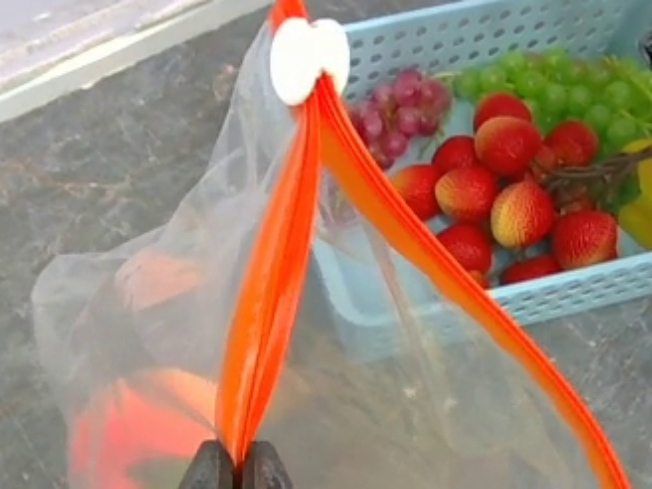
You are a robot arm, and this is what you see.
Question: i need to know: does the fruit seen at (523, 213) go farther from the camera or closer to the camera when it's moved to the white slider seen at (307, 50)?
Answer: closer

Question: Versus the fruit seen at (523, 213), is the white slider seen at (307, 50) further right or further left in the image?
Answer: left

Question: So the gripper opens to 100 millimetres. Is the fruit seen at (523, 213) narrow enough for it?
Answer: Yes.

